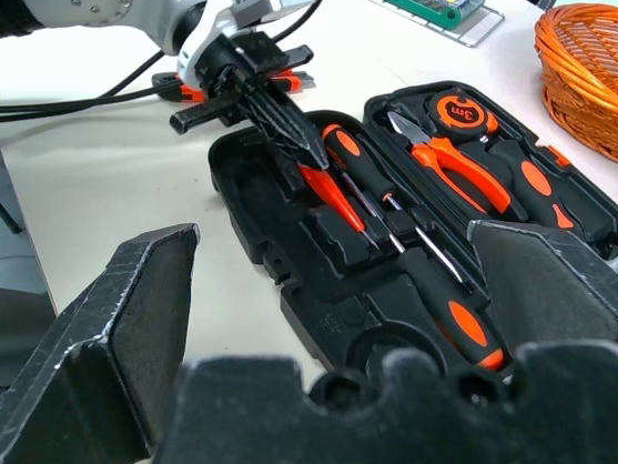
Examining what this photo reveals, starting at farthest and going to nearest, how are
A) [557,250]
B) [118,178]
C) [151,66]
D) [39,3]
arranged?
1. [151,66]
2. [118,178]
3. [39,3]
4. [557,250]

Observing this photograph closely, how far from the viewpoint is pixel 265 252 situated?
0.275 meters

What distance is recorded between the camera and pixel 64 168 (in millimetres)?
317

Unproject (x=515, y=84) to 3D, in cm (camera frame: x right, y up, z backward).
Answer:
(23.4, 16.7, -49.5)

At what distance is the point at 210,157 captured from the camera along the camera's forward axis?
1.003 ft

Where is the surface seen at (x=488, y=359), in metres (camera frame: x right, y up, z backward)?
(0.100, -0.071, -0.245)

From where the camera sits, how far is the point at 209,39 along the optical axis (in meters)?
0.268

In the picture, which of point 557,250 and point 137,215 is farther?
point 137,215

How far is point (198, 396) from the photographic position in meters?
0.049

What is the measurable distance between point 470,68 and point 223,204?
1.157 feet

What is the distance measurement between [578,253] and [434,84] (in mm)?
378

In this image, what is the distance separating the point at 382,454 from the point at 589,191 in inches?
15.27

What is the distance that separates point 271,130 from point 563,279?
0.253 m

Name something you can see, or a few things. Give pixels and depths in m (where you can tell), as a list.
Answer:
- utility knife (182, 90)
- small all-orange screwdriver (331, 198): 0.311 m

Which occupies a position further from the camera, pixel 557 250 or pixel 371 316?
pixel 371 316

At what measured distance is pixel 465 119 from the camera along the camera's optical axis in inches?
15.18

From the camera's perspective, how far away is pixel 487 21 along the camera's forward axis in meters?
0.593

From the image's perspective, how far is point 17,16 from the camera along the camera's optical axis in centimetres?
26.5
